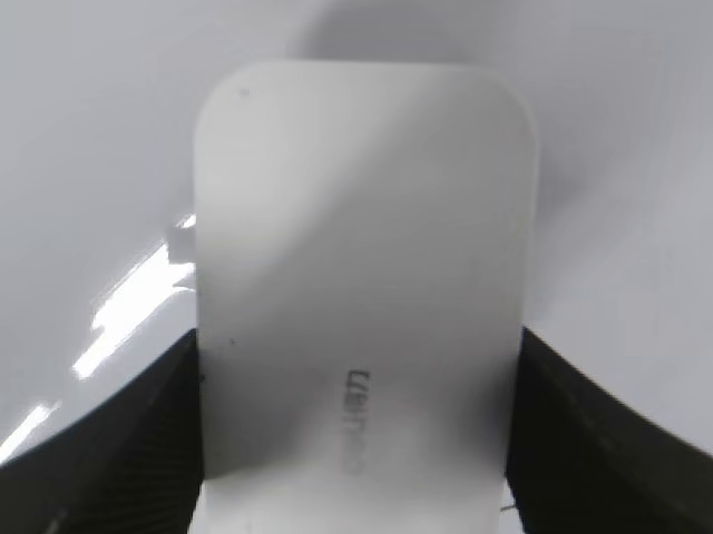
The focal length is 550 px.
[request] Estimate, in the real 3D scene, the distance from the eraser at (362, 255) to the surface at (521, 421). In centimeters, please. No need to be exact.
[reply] 4
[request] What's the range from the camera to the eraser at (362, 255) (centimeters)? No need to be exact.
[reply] 10
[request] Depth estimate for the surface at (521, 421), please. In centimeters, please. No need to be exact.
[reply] 10
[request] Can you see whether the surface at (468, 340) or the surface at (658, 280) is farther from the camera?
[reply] surface at (658, 280)
